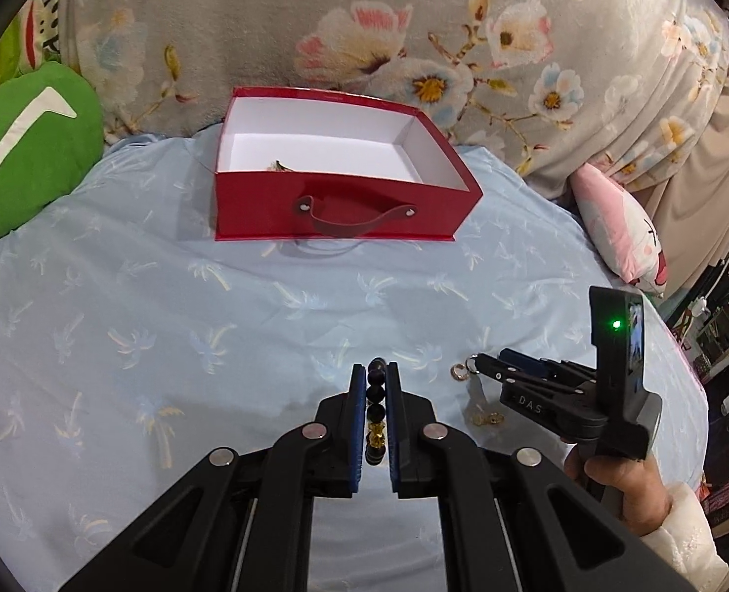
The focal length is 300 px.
Query: How far off is the spot at (517, 306) from whoever took this picture? (in cm) A rough figure will do. Number only.
Result: 37
Query: If you stretched a string from the pink pillow near (617, 234) straight to the spot at (385, 51), how long would it be? (in cm) A rough figure will do. Number only. If something is missing from the image, reply "N/A".
Result: 64
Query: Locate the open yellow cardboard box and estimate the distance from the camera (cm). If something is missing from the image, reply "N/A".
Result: N/A
Query: I want to know how far the open red box near (345, 210) is from the camera. (in cm) A rough figure will do. Number only. If something is missing from the image, reply "N/A".
Result: 33
Query: Does the gap between the lens and the floral blanket near (424, 47) exceed 20 cm? Return a boolean. If something is missing from the image, reply "N/A".
Result: True
